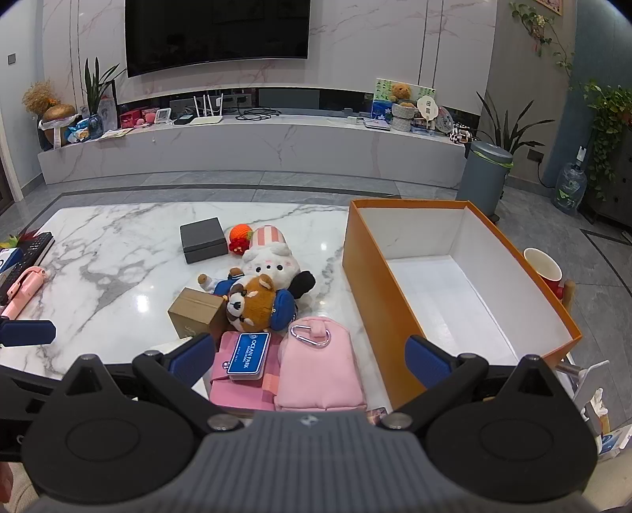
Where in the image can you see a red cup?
[543,268]

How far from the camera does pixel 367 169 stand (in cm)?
167.7

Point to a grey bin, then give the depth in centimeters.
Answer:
[484, 174], 126.8 centimeters

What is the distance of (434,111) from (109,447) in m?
1.985

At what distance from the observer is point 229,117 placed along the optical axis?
1.639 metres

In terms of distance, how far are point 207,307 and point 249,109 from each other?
1759mm

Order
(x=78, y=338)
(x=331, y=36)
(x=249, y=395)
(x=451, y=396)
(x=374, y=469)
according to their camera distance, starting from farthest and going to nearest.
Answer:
1. (x=331, y=36)
2. (x=78, y=338)
3. (x=249, y=395)
4. (x=451, y=396)
5. (x=374, y=469)

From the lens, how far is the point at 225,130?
5.070 feet

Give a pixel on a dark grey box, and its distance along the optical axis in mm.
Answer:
[204,239], 461 mm

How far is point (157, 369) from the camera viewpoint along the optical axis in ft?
0.253

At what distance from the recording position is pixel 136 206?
1.982ft

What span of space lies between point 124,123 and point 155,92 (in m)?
0.329

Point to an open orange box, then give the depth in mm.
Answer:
[367, 276], 361 mm

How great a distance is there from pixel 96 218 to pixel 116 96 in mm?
1755

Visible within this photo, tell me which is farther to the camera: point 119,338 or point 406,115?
point 406,115

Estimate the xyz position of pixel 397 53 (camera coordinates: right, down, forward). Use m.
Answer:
(0.523, -1.286, 1.402)

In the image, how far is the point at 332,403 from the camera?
259 millimetres

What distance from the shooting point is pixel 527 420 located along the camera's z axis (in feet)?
0.153

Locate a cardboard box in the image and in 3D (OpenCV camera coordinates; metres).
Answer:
(198, 312), at (-0.127, 0.052, 0.316)

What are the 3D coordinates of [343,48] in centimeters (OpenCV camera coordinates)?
(19.0, -129.5, 141.2)

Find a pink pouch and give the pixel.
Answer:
(316, 367)

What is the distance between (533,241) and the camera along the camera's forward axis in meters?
1.330

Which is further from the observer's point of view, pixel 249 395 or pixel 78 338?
pixel 78 338
